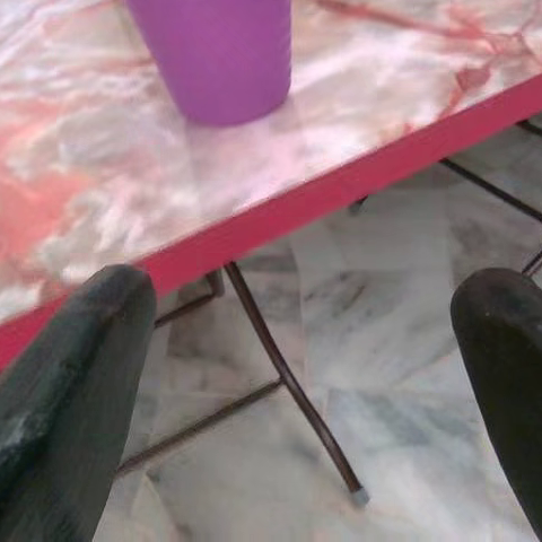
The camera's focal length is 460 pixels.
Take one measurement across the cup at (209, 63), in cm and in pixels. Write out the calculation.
Actual size: about 5.8 cm
Endpoints: (157, 63), (290, 63)
Size in the image = 290 - 157 = 133 px
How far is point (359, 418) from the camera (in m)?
0.843
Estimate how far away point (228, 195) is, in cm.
16.9
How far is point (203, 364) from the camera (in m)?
0.994
